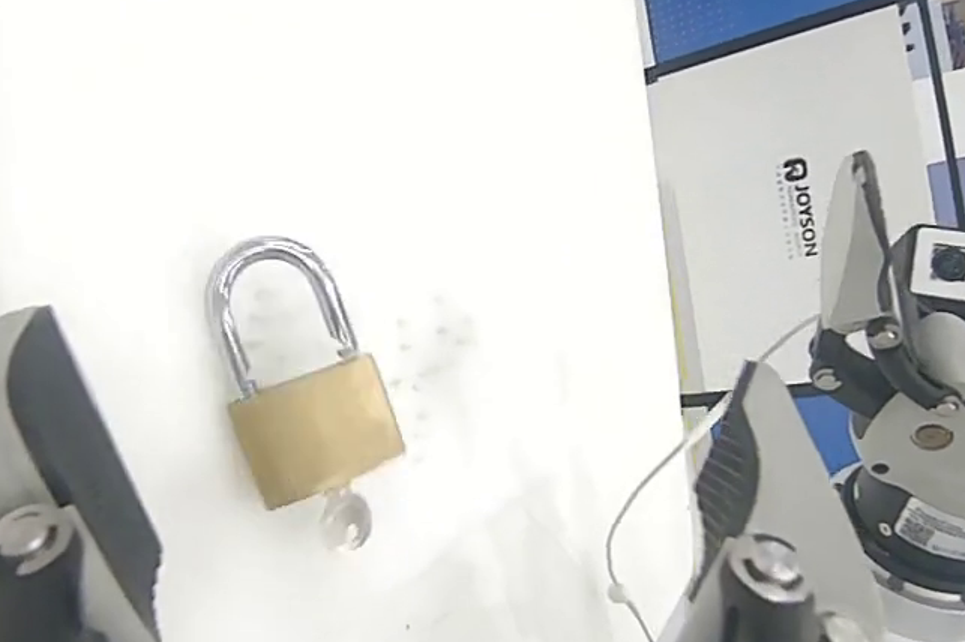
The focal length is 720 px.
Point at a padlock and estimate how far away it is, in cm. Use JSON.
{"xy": [318, 429], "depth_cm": 21.0}
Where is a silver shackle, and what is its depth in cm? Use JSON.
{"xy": [272, 248], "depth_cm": 22.6}
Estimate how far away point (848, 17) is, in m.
2.960
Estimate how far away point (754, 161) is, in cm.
321.5
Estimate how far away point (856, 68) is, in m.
2.967
